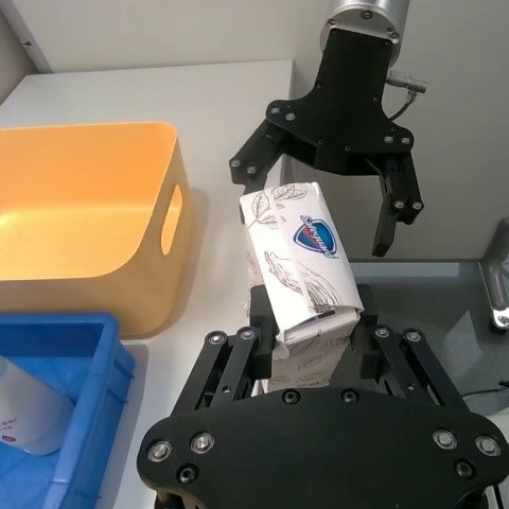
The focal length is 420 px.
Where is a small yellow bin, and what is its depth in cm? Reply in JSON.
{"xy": [76, 212], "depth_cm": 49.2}
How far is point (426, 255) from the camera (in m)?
1.31
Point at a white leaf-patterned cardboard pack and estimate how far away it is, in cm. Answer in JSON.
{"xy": [295, 248], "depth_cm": 16.7}
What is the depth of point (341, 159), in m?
0.24
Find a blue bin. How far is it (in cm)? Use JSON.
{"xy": [74, 350], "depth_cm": 38.6}
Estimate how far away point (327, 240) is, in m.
0.17
